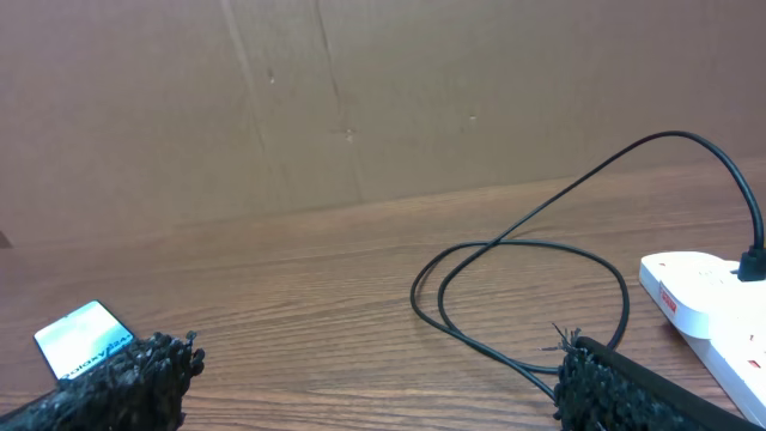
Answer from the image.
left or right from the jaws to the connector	right
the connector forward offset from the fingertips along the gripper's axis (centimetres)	15
